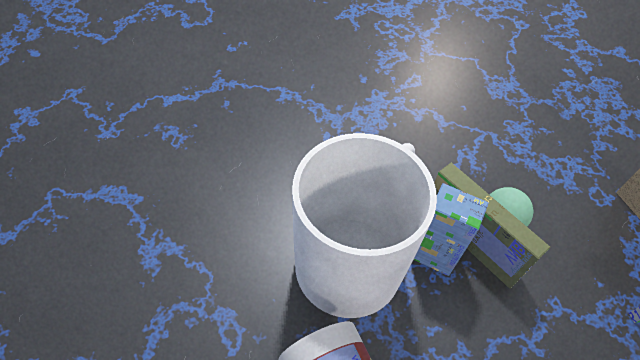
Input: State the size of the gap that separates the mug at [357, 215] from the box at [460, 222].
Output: 0.6 cm
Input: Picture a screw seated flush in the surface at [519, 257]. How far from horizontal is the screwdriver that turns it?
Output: 0°
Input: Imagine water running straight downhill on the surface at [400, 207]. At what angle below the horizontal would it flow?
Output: 89°
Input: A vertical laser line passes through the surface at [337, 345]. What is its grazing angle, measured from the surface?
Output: 75°
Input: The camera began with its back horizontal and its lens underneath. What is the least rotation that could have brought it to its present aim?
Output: 34°
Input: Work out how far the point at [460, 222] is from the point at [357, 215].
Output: 10.0 cm
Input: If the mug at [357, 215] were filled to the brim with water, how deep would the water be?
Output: 11.1 cm
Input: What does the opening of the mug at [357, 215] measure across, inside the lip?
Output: 8.3 cm
